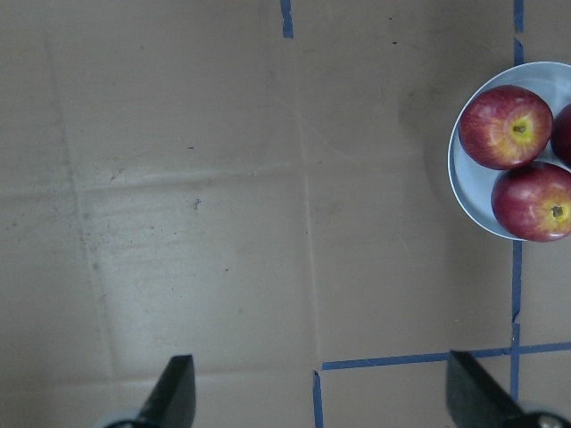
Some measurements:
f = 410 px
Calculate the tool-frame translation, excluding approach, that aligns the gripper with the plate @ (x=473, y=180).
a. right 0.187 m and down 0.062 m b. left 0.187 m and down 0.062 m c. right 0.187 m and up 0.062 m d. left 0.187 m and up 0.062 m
c
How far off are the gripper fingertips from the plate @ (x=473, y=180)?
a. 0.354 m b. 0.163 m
a
